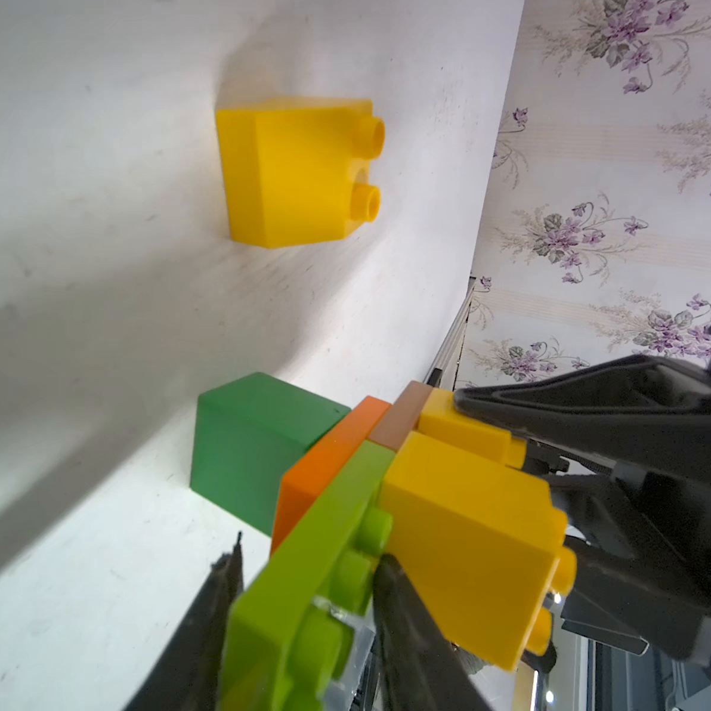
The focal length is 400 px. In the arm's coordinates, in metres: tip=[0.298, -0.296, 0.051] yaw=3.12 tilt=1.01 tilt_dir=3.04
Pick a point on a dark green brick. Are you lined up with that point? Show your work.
Dark green brick: at (249, 448)
Spot straight below the gripper: (163, 483)
Gap right in the picture: about 0.019 m
Gap up in the picture: about 0.006 m
Picture right, in the arm's axes = (cos(yaw), sin(yaw)) = (cos(3.12), sin(3.12)) = (-1.000, 0.022)
Picture up, in the arm's axes = (-sin(yaw), cos(yaw)) = (-0.022, -1.000)
Move = gap right * picture right + gap up * picture up = 0.019 * (-1.000, 0.022) + 0.006 * (-0.022, -1.000) = (-0.019, -0.006) m
Goal = tip + move = (0.298, -0.296) + (-0.019, -0.006) = (0.279, -0.302) m
Length of the move = sqrt((-0.019)^2 + (-0.006)^2) = 0.01992 m
Lined up (within 0.02 m)? 0.01992 < 0.02, so yes
